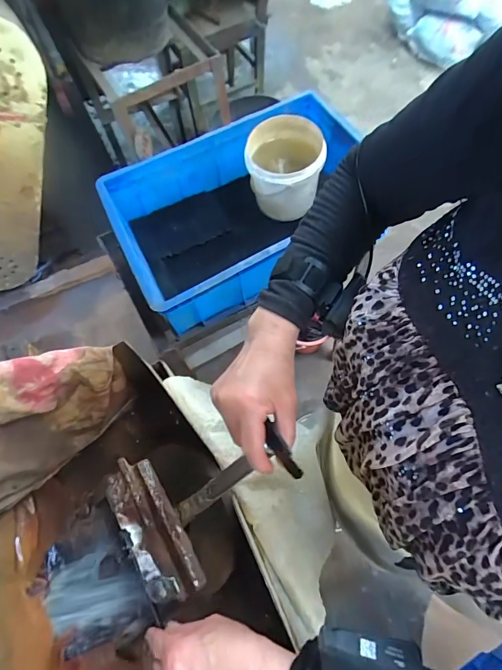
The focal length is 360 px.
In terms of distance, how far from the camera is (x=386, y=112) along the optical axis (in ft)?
6.823

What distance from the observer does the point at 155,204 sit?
834mm

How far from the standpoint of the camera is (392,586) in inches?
42.45

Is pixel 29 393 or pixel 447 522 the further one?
pixel 29 393

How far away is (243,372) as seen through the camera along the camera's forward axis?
1.092ft

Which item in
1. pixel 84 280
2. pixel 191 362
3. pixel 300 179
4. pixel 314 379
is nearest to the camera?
pixel 300 179

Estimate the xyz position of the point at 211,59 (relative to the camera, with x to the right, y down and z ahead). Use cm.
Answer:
(-12.5, -86.2, 114.0)

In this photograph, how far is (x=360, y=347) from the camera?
0.936ft

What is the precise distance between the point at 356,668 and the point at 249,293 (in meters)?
0.572

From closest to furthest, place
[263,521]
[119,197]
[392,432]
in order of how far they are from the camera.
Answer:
[392,432], [263,521], [119,197]

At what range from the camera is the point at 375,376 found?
0.265 metres

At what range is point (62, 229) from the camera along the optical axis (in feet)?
4.789

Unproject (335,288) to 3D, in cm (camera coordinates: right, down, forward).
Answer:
(9.0, -4.9, 38.7)

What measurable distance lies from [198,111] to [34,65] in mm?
1195

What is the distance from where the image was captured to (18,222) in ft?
3.860

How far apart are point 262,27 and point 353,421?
2.096m

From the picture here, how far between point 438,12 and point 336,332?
2.643 metres

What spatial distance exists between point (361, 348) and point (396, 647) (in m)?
0.216

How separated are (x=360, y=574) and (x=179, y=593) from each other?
0.938 metres

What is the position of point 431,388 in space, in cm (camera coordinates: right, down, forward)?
(11.7, 3.5, 23.6)

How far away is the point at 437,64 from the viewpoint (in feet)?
6.848

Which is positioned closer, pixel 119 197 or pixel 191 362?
pixel 119 197

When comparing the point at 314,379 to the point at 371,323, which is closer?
the point at 371,323
